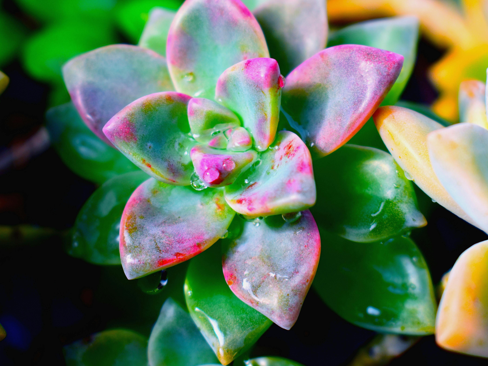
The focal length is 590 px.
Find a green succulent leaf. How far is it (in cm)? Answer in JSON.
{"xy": [377, 284], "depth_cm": 11.7}
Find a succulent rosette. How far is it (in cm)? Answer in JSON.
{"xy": [251, 160], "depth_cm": 11.3}
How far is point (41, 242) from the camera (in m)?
0.134
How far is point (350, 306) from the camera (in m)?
0.117
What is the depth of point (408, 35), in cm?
12.8
